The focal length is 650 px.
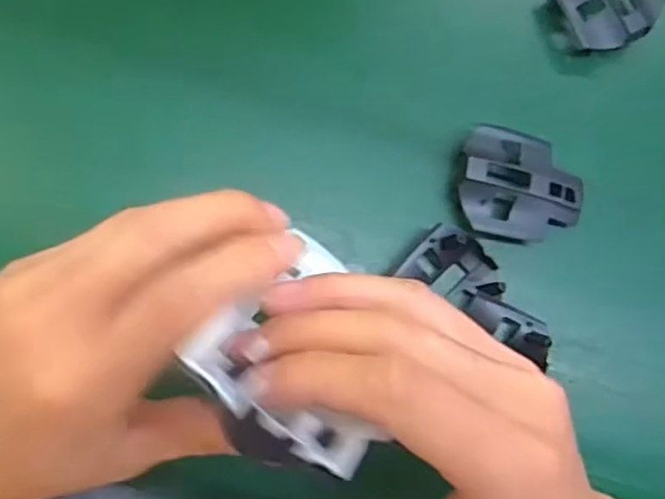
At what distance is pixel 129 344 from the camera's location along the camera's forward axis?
0.171m

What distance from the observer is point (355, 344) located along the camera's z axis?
0.626ft

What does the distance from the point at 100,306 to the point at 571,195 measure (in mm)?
242

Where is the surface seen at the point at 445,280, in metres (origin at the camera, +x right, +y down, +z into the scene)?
(0.056, 0.016, 0.331)

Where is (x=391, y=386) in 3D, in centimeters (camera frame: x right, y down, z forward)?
(1.5, 3.6, 17.1)

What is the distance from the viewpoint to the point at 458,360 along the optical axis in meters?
0.189

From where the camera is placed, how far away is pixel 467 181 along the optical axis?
31.8 cm

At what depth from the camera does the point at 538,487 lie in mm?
175

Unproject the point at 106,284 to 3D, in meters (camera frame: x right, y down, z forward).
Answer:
(-0.063, 0.010, 0.176)

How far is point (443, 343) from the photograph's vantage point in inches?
7.61

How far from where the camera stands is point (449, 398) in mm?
177

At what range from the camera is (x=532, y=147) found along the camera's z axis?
12.97 inches

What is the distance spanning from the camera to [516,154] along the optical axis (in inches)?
12.89
